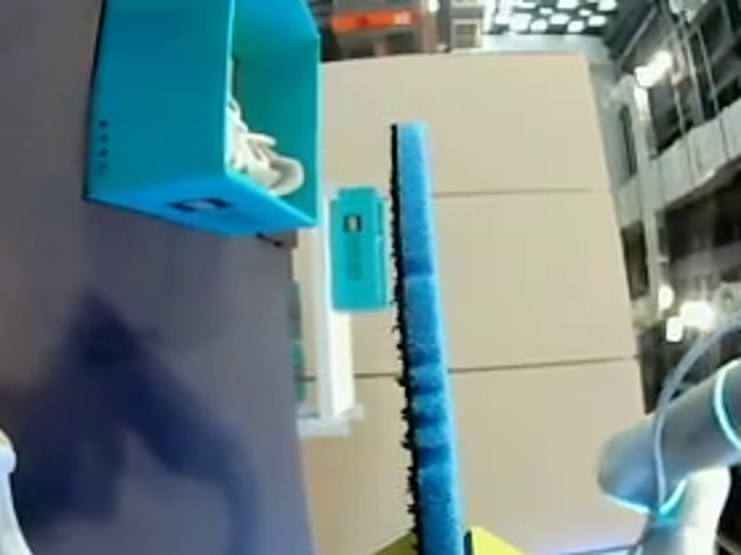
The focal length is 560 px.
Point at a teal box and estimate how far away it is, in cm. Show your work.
Position in the image: (358, 209)
Opposite edges: (356, 187), (361, 310)
Span in the image = sqrt((361 - 356)**2 + (310 - 187)**2) = 123 px
Physical span ~ 40.6 cm
Depth = focal length * physical span / span in the image = 560 * 40.6 / 123 = 184.8 cm
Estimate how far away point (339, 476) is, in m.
2.208
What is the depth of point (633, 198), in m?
7.570
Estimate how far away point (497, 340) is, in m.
2.385
